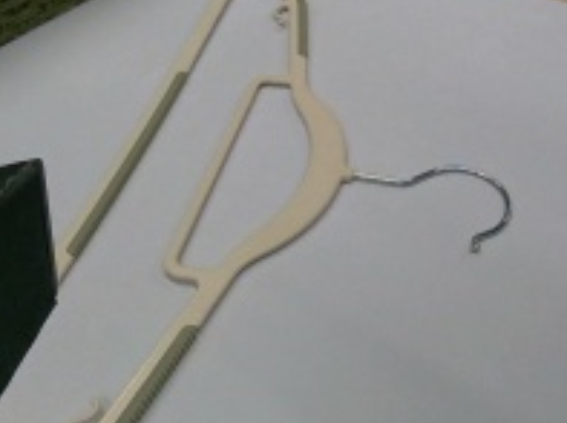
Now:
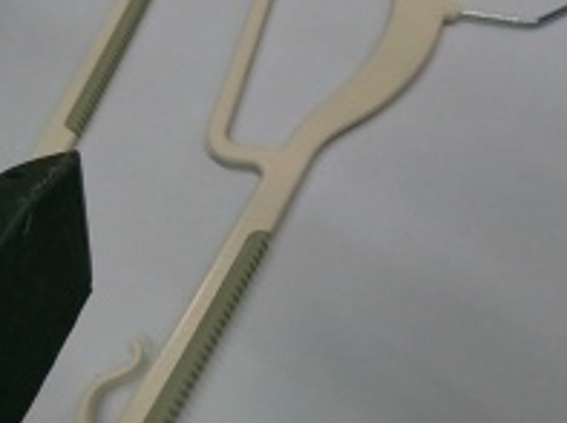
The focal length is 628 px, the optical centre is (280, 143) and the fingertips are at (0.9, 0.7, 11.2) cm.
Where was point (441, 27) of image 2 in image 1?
[339, 185]
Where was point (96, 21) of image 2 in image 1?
[97, 178]
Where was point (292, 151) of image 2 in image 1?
[221, 270]
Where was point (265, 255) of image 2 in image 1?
[193, 343]
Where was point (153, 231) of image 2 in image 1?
[118, 325]
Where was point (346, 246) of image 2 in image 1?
[251, 337]
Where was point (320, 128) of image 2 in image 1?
[244, 254]
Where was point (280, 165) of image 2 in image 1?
[212, 280]
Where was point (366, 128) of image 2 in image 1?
[278, 256]
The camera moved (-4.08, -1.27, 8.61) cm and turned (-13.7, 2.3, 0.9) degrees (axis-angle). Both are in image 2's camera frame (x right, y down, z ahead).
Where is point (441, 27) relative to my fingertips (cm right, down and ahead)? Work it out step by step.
In image 1: (339, 185)
Lens distortion: small
Corrected for the turn = (339, 185) rotated by (13.7, -2.3, -0.9) degrees = (314, 33)
Shift in x = 314 - 441 = -127 px
Pixels from centre = 314 - 280 = 34 px
Depth = (focal length * move right - pixels from centre * move ahead) / shift = (628 * (-4.08) - 34 * 8.61) / (-127) = (-2562.24 - 292.74) / (-127) = -2854.98 / (-127) = 22.5 cm
Right of the camera = (x - centre x) * depth / focal length = (441 - 280) * 22.5 / 628 = 5.8 cm
Down from the camera = (y - centre y) * depth / focal length = (27 - 143) * 22.5 / 628 = -4.2 cm
Offset = (right, down, depth) - fingertips = (5.8, -4.2, 22.5) - (0.9, 0.7, 11.2) = (4.9, -4.9, 11.3) cm
Between the fingers? no
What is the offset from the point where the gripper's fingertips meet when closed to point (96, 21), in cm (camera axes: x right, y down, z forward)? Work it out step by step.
In image 1: (97, 178)
Lens distortion: small
Corrected for the turn = (97, 178) rotated by (13.7, -2.3, -0.9) degrees = (66, 29)
Shift in x = 66 - 96 = -30 px
Pixels from centre = 66 - 280 = -214 px
Depth = (focal length * move right - pixels from centre * move ahead) / shift = (628 * (-4.08) - (-214) * 8.61) / (-30) = (-2562.24 - (-1842.54)) / (-30) = -719.7 / (-30) = 24.0 cm
Right of the camera = (x - centre x) * depth / focal length = (96 - 280) * 24.0 / 628 = -7.0 cm
Down from the camera = (y - centre y) * depth / focal length = (21 - 143) * 24.0 / 628 = -4.7 cm
Offset = (right, down, depth) - fingertips = (-7.0, -4.7, 24.0) - (0.9, 0.7, 11.2) = (-7.9, -5.4, 12.8) cm
Between the fingers? no
